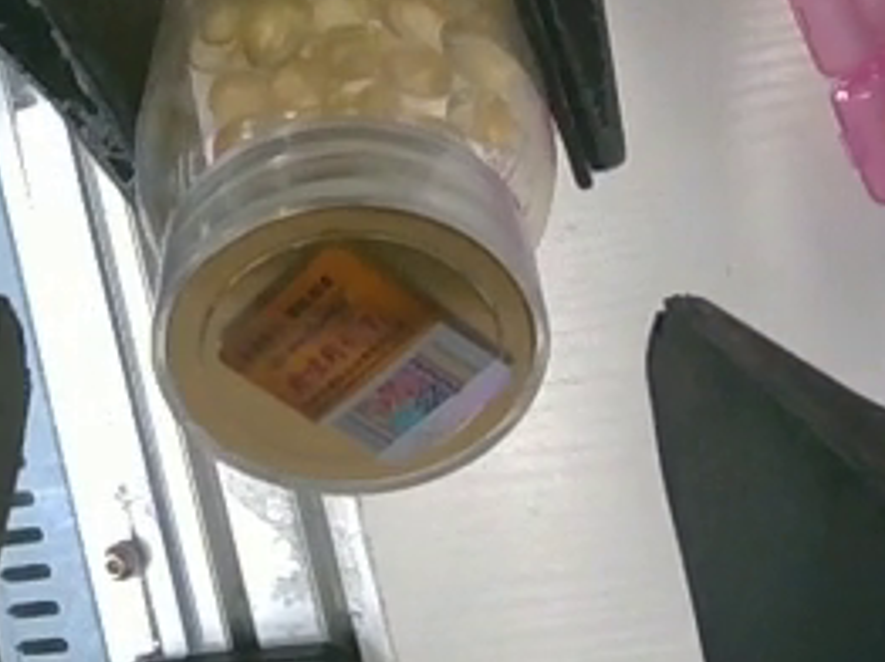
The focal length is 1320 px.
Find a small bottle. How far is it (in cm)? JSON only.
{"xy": [342, 130], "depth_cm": 12.9}
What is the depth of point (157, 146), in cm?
15.1
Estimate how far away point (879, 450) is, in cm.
9.7
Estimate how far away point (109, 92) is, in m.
0.16
